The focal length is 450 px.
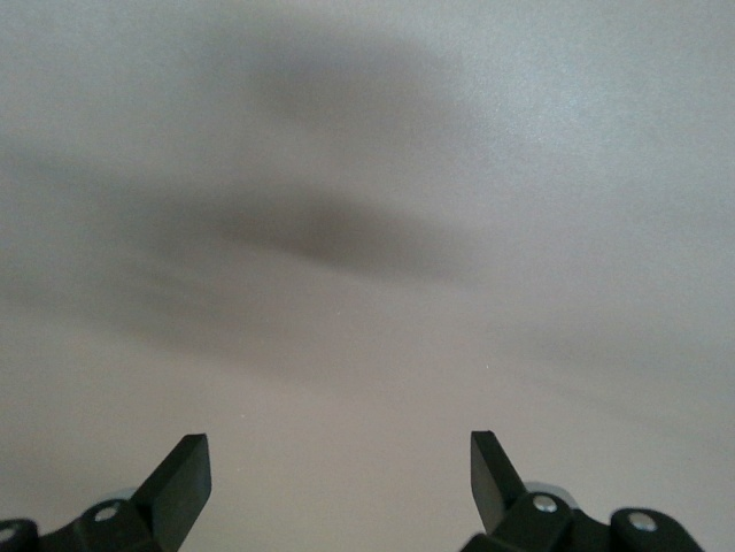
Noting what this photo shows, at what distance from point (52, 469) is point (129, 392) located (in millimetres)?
142

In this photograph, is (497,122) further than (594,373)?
No

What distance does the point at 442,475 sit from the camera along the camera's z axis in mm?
375

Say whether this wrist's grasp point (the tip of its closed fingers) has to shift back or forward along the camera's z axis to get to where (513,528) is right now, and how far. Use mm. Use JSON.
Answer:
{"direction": "back", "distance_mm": 69}

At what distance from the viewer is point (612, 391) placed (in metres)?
0.325

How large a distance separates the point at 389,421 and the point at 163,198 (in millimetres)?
237

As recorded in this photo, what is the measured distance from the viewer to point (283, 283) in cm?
31.8

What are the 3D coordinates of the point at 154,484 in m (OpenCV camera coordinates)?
(-0.057, 0.055, 0.117)

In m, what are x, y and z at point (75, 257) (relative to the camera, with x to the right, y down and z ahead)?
(-0.219, -0.015, 0.327)

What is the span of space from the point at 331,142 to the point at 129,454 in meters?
0.341

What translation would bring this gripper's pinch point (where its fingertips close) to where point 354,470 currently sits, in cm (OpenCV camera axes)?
(-0.3, 10.7, 22.0)

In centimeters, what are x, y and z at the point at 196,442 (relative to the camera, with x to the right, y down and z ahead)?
(-5.5, 5.2, 14.1)

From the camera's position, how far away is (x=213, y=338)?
343mm

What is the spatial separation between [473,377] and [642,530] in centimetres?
24.2

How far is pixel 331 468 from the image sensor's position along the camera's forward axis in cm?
38.5

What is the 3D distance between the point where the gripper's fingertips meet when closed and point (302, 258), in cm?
16.6

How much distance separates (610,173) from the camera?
0.265m

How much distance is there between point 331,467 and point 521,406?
170 millimetres

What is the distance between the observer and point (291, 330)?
0.333 m

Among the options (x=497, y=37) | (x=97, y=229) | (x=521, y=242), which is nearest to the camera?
(x=497, y=37)

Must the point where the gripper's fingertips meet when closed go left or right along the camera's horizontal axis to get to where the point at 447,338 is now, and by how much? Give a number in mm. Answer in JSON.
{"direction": "right", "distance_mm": 66}

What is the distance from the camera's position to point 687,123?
25.0cm

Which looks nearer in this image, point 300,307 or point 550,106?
point 550,106

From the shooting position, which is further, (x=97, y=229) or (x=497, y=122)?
(x=97, y=229)

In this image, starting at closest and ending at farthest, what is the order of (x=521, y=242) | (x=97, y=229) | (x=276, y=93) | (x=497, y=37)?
1. (x=497, y=37)
2. (x=276, y=93)
3. (x=521, y=242)
4. (x=97, y=229)

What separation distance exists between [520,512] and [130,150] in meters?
0.302

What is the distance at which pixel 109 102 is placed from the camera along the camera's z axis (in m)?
0.279
